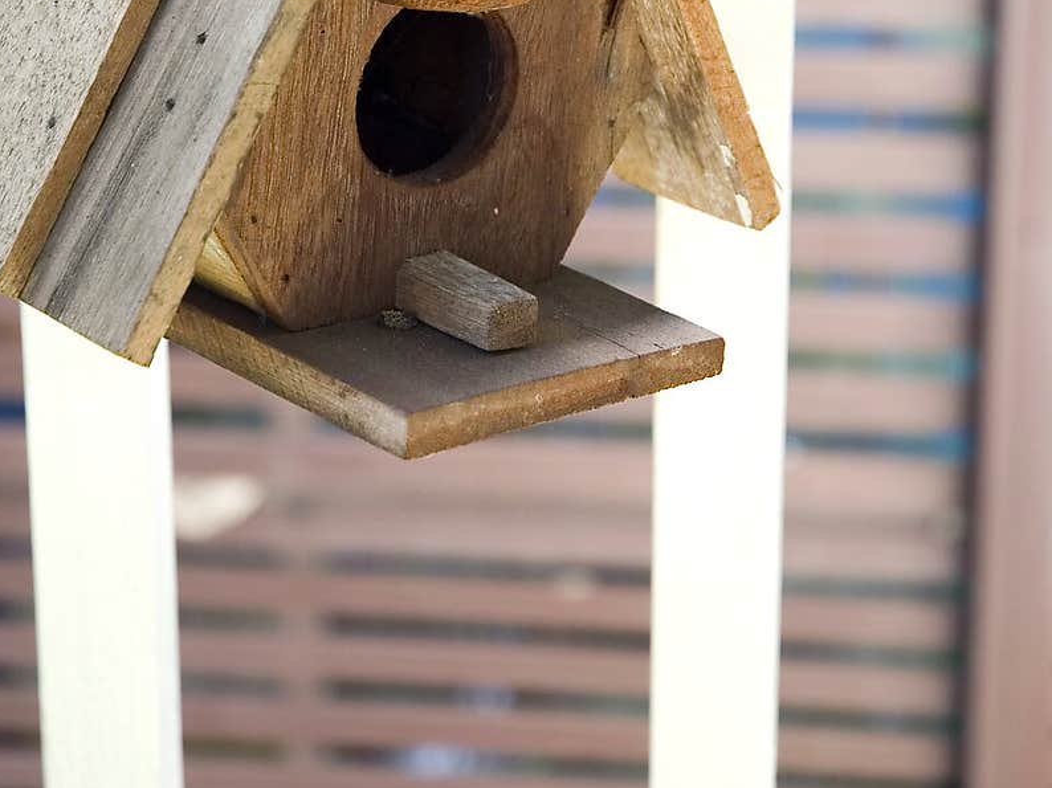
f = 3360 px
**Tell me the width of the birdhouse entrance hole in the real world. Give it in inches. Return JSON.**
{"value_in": 1.6}

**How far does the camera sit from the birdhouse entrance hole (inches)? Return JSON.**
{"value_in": 36.4}

